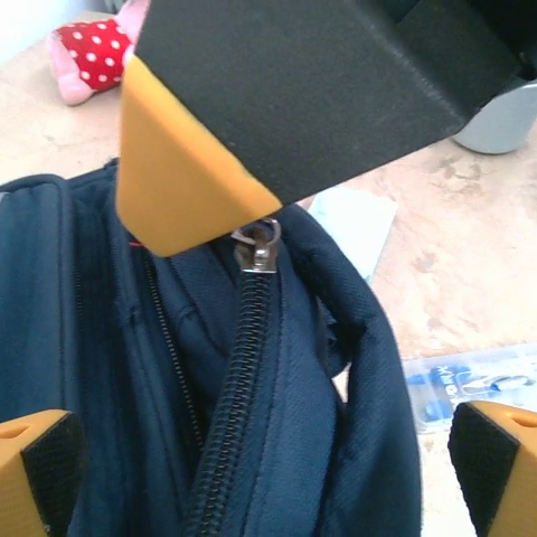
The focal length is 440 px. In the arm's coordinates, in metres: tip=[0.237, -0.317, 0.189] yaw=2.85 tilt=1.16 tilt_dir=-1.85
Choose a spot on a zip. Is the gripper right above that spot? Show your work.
Zip: at (255, 251)
Going straight down, the gripper lands at: (263, 425)
Error right in the image ≈ -0.001 m
Error up in the image ≈ 0.038 m
Image right, in the arm's axes = (cos(yaw), sin(yaw)) = (cos(2.85), sin(2.85)) = (-0.958, 0.287)
Image up, in the arm's axes = (-sin(yaw), cos(yaw)) = (-0.287, -0.958)
Move = error right · image right + error up · image up = -0.001 · (-0.958, 0.287) + 0.038 · (-0.287, -0.958) = (-0.010, -0.037) m
Goal = tip + move = (0.237, -0.317) + (-0.010, -0.037) = (0.227, -0.354) m
Length of the move = √((-0.010)² + (-0.037)²) = 0.038 m
Lined up (within 0.02 m)? 0.038 ≥ 0.02, so no
